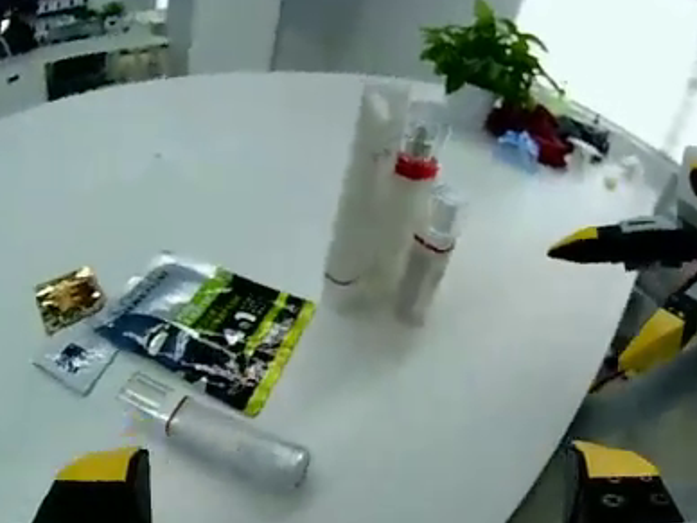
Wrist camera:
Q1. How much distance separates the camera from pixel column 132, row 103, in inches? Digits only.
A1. 27.9

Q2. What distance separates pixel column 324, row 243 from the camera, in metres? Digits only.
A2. 0.399

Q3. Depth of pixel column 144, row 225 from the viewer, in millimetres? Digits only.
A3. 366

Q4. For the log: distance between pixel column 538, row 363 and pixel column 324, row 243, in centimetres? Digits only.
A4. 24.7

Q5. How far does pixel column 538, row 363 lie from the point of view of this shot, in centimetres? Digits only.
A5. 31.9

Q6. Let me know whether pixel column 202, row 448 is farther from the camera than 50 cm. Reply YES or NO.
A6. NO

